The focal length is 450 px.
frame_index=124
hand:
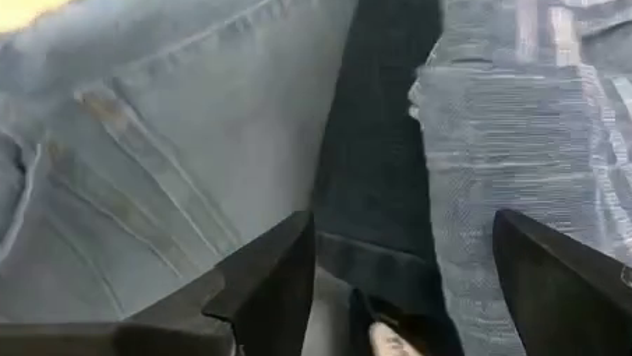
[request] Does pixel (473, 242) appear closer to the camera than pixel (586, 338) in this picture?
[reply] no
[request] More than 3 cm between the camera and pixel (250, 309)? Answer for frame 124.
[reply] yes
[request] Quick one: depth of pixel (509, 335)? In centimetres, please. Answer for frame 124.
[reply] 10.8
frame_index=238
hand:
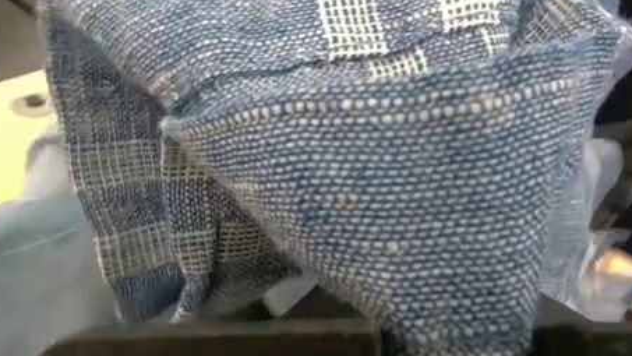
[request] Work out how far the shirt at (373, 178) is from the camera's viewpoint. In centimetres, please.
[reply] 5.7
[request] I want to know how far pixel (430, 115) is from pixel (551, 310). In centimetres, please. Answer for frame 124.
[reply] 6.0
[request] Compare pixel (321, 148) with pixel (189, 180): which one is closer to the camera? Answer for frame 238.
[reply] pixel (321, 148)
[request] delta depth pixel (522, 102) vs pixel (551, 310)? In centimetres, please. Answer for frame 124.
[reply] 3.6
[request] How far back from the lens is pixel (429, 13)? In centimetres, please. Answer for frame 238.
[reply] 6.4
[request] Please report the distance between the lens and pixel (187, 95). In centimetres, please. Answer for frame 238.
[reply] 6.8
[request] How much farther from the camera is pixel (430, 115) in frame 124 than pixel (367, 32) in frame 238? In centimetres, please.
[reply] 5.3
